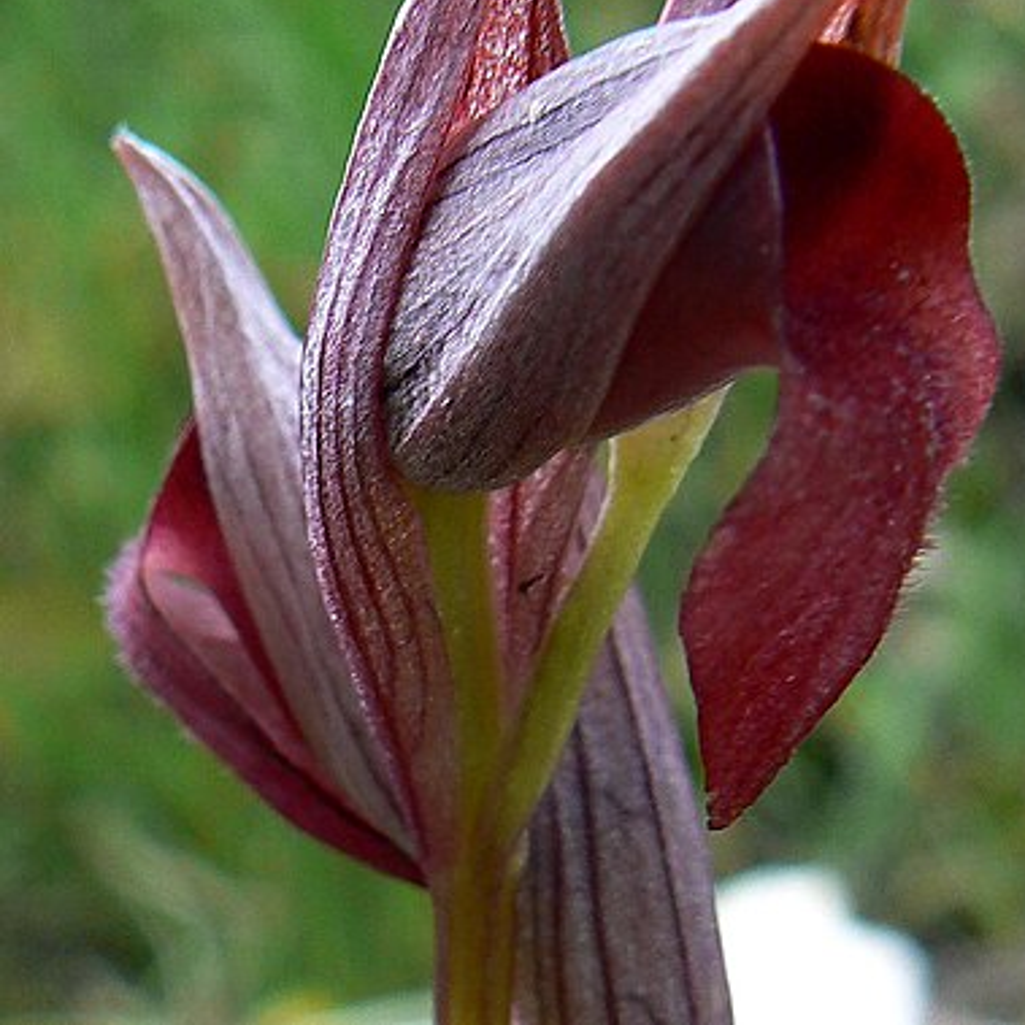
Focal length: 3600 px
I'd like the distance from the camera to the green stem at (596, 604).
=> approximately 11.7 cm
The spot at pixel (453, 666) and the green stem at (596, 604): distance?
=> approximately 0.5 cm
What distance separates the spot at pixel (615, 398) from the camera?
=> approximately 10.5 cm
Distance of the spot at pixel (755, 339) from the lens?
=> approximately 10.2 cm
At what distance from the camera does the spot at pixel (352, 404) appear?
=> approximately 10.8 cm
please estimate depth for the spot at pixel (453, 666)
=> approximately 11.5 cm
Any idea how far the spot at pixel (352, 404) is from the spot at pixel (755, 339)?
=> approximately 1.4 cm
